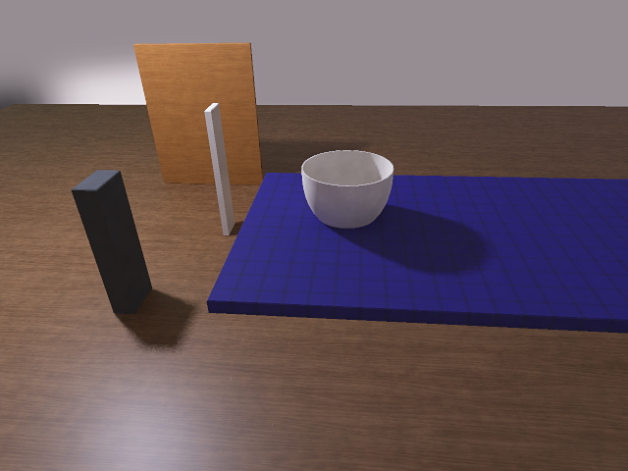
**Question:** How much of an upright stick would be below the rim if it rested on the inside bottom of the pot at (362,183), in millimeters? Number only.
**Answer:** 110

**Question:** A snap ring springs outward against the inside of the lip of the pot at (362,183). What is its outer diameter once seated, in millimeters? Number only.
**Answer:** 199

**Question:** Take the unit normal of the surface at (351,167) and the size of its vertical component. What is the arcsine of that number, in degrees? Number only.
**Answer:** 6

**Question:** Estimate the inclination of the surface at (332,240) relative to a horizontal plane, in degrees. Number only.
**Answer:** 0

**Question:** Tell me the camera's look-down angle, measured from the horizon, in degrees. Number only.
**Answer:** 32

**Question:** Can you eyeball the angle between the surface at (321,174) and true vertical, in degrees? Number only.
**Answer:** 9

